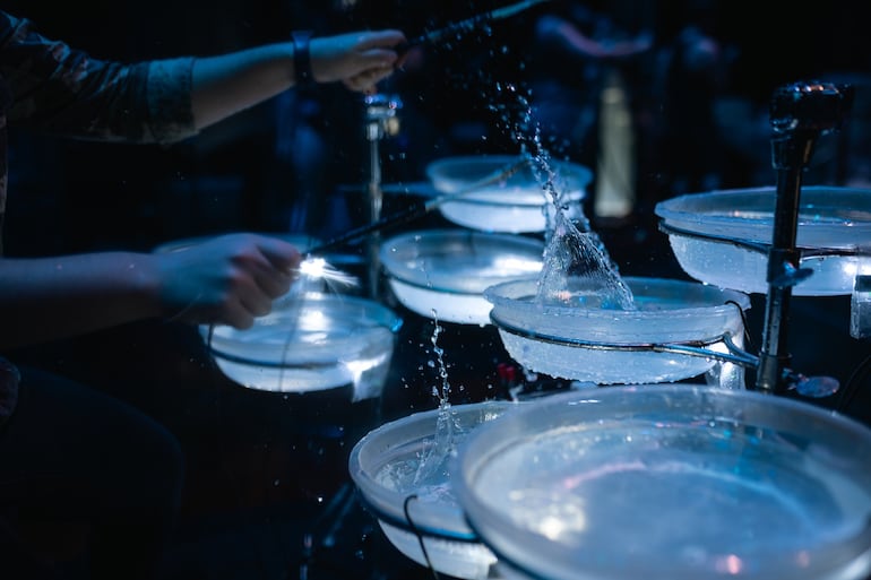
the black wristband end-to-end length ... 0.2 ft
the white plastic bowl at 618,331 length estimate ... 0.7 ft
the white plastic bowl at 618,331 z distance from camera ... 3.3 ft
